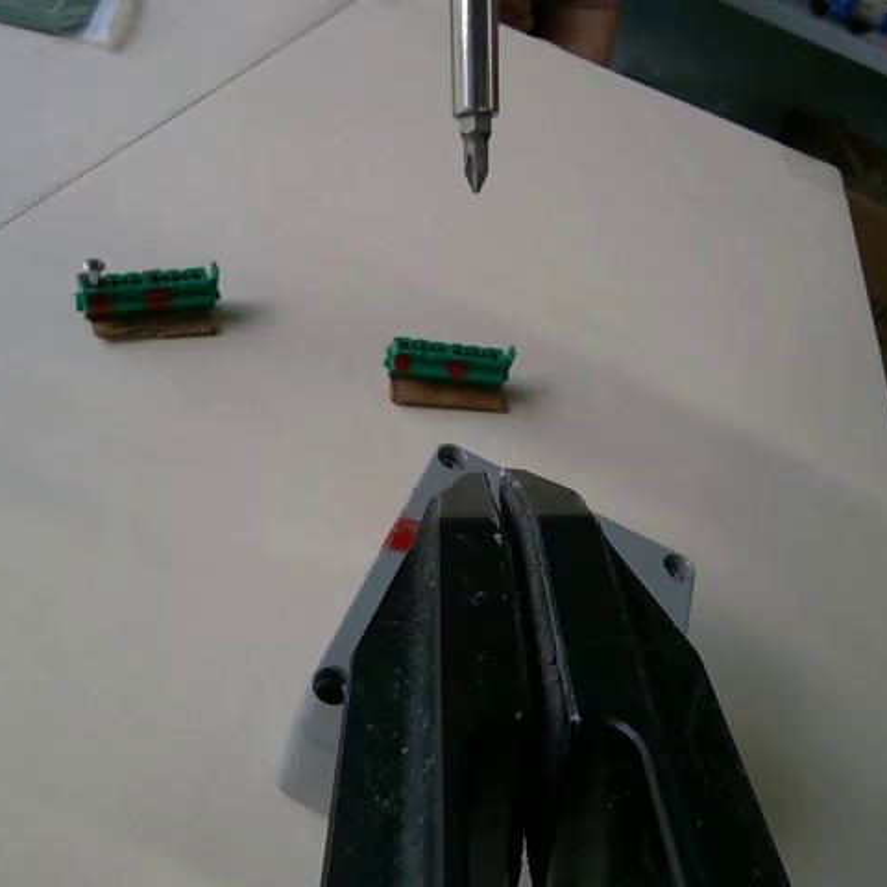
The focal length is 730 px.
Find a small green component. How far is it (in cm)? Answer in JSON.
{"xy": [413, 359], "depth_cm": 26.7}
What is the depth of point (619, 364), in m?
0.32
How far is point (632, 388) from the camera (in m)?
0.31
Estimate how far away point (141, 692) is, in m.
0.18
